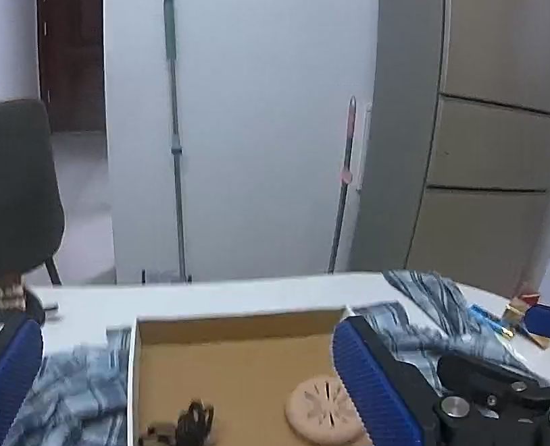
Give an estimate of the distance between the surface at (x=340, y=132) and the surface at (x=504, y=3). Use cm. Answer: 77.0
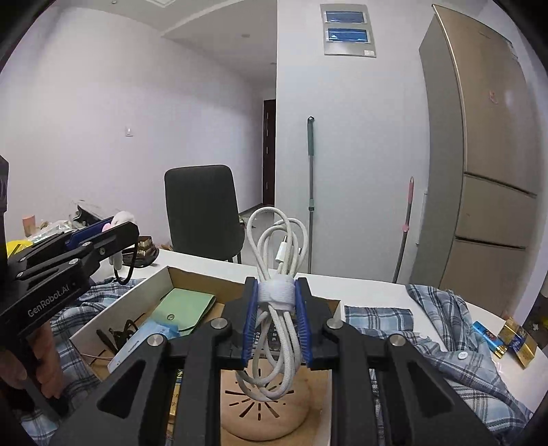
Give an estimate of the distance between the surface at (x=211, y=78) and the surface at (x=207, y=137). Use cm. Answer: 86.1
